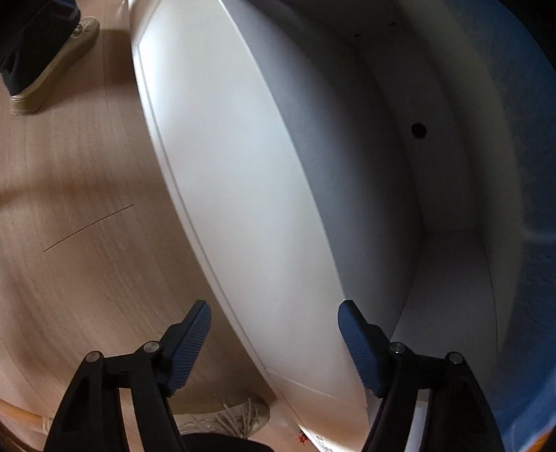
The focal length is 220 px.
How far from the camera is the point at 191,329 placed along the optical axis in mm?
77

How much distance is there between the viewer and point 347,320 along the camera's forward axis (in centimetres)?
8.9

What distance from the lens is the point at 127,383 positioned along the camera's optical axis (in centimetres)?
4.6

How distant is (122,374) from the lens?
4.6cm

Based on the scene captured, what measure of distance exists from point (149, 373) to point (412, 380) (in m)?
0.084

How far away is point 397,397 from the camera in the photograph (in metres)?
0.041

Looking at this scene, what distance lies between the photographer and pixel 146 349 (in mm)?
60

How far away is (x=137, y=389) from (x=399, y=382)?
0.080 metres

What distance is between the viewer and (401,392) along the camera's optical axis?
4.3 cm

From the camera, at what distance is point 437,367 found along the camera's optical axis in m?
0.052

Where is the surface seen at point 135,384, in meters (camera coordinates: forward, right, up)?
(0.043, -0.043, -0.047)

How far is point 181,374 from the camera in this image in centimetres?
5.8

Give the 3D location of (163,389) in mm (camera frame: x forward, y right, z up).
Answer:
(47, -36, -50)

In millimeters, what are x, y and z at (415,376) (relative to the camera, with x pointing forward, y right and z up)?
(48, 45, -47)

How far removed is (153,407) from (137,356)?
25 millimetres
